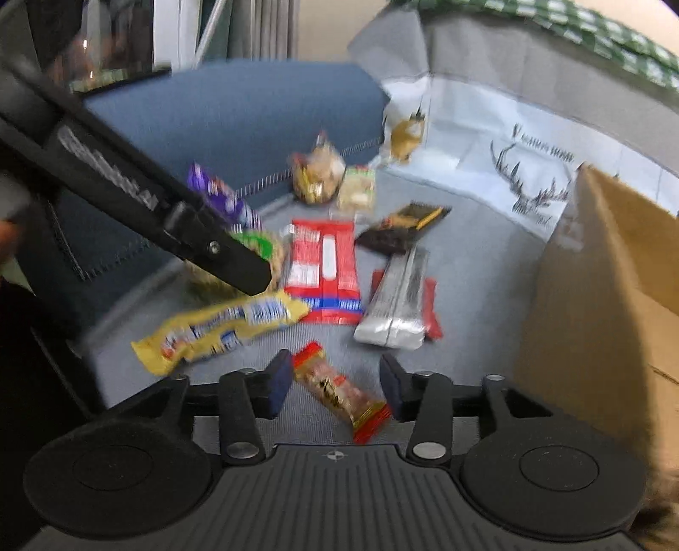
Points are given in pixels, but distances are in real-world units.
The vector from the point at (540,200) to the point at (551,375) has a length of 17 in.
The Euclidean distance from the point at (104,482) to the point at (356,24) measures 39 in.
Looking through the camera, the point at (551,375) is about 5 in away.
